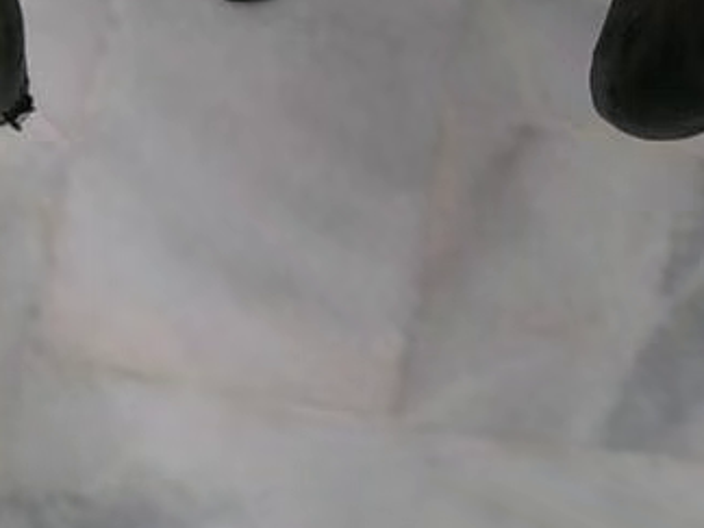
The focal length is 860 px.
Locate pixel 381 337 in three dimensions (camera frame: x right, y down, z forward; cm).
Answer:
(2.1, 5.4, 66.1)

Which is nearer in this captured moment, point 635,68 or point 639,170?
point 635,68

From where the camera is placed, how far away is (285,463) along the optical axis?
0.666 meters

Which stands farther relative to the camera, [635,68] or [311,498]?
[311,498]

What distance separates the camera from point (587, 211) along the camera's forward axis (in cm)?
67.6

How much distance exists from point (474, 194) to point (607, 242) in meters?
0.115

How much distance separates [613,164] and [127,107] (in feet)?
1.209

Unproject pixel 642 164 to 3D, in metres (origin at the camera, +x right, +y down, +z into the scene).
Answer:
(0.222, -0.078, 0.678)

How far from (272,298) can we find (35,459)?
0.209 m

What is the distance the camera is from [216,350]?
2.105 ft

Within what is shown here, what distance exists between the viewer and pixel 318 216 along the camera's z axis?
635mm

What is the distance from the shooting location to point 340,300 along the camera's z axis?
2.133ft

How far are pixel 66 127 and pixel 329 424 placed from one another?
294 millimetres

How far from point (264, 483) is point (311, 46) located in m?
0.327

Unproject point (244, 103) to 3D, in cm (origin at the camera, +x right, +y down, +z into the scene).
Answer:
(-7.8, -11.6, 61.3)

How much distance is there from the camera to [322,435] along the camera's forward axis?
66.7cm

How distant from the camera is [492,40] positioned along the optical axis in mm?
633

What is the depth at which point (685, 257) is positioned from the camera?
2.303 ft

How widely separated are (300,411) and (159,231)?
6.77 inches

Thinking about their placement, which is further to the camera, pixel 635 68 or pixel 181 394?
pixel 181 394

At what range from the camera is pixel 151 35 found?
60.0 cm
